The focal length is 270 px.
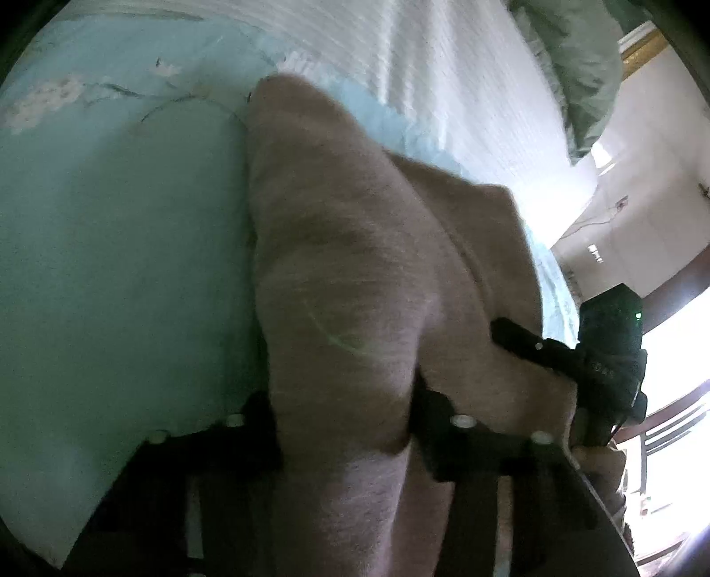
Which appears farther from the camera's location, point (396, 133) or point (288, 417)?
point (396, 133)

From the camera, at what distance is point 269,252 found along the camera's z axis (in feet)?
0.36

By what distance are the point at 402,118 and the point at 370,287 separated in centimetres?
30.5

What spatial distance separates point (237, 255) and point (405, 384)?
0.10m

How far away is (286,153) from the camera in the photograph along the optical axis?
0.396 feet

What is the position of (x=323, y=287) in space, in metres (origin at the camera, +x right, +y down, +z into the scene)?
(-0.009, -0.004, 0.093)

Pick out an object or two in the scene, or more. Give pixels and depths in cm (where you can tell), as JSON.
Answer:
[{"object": "pink knit garment", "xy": [355, 275], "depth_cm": 9.4}, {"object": "light blue floral bedsheet", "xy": [111, 249]}, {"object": "bright window", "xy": [666, 355]}]

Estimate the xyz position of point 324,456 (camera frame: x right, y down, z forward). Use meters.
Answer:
(-0.008, 0.049, 0.075)

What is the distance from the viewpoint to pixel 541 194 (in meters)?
0.47

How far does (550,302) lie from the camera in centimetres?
38.8

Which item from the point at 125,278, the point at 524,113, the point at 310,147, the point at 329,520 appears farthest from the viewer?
the point at 524,113

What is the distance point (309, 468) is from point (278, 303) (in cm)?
5.8

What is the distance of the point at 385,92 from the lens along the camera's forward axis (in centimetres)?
25.4

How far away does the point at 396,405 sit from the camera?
0.09m

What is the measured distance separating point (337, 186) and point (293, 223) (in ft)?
0.08

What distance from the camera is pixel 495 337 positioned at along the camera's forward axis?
16.4 cm

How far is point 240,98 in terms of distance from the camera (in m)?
0.15

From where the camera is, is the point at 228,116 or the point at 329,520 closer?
the point at 329,520
